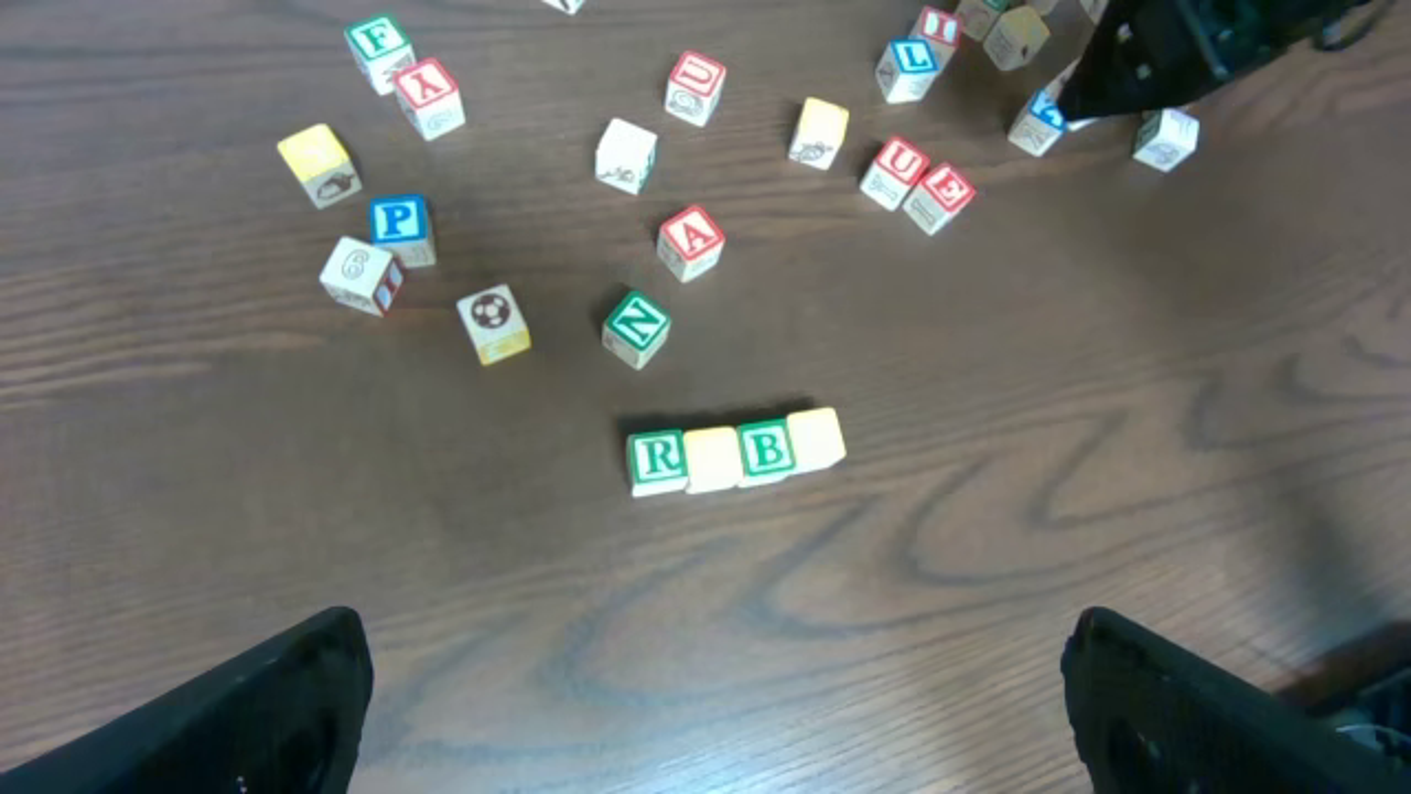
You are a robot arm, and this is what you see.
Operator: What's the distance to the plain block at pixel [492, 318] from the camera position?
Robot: 15.7in
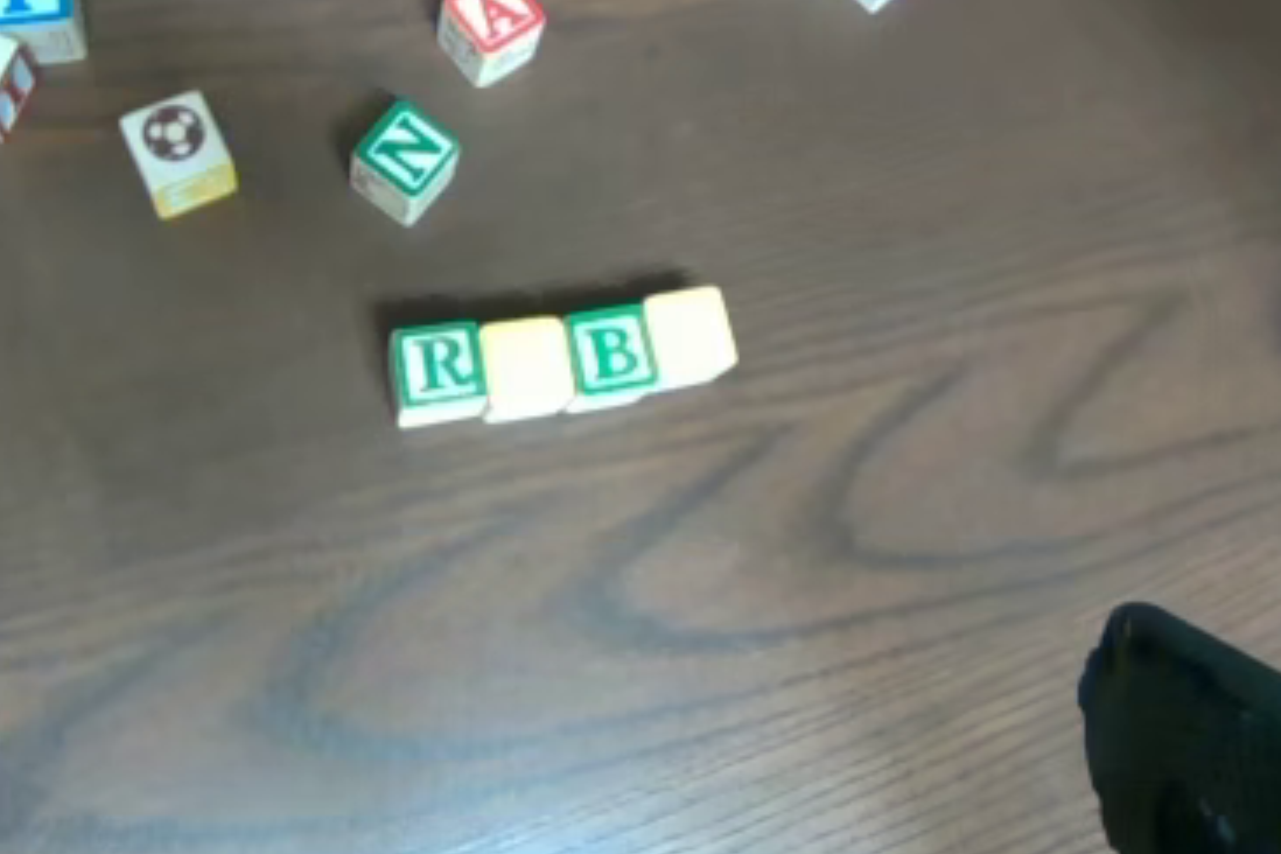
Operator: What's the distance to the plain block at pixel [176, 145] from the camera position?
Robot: 15.7in
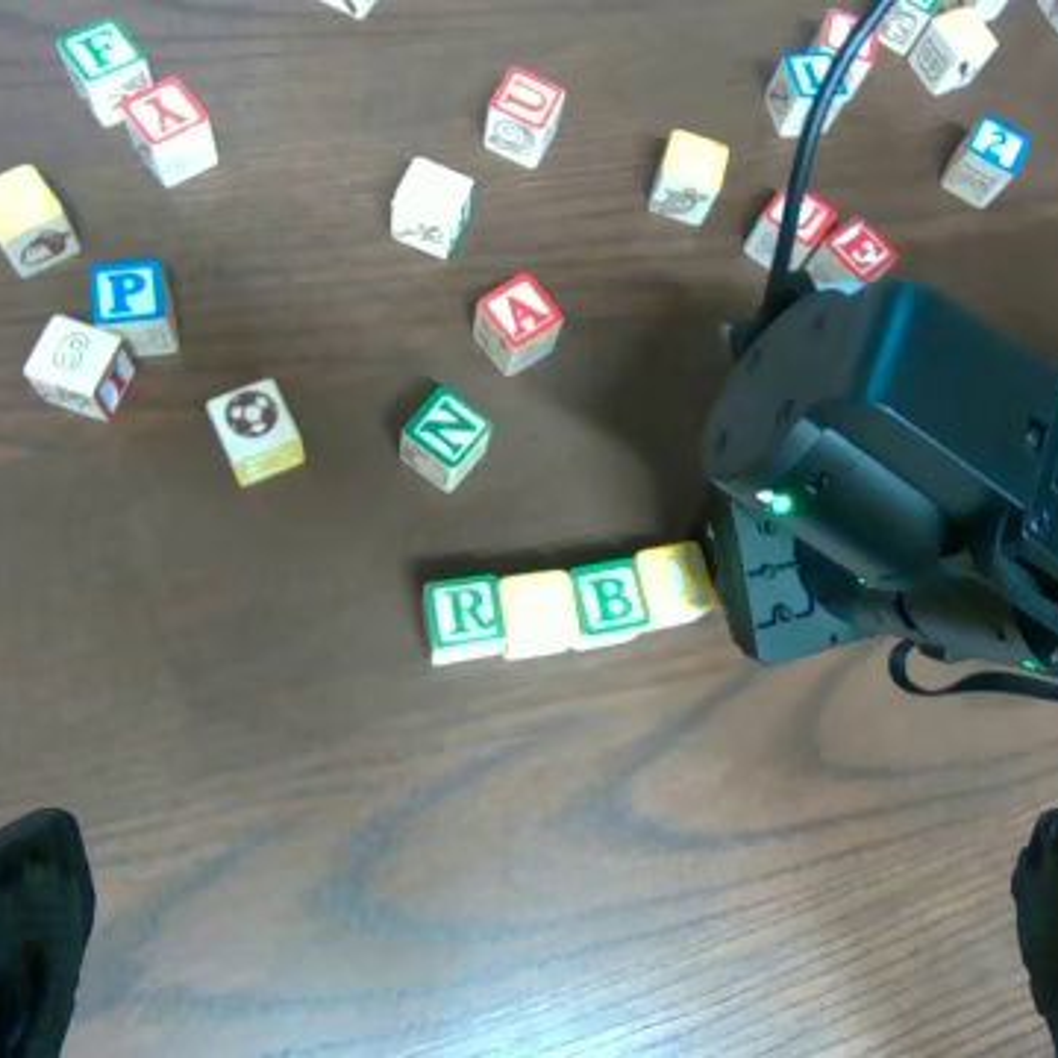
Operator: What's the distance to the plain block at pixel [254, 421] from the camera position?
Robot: 15.8in
